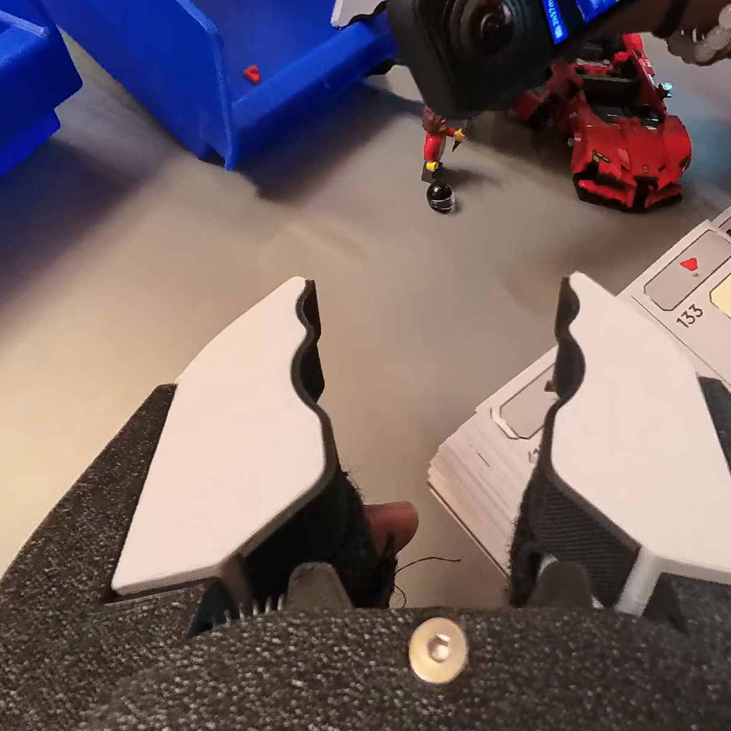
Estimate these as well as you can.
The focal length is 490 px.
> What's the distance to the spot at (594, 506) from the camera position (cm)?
Looks like 7 cm.
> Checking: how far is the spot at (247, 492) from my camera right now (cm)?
It's about 8 cm away.
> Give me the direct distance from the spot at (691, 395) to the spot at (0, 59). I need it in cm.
It comes to 25 cm.
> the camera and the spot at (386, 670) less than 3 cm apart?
No
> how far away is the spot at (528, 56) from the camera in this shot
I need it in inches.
I'd say 5 in.
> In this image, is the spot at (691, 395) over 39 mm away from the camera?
Yes
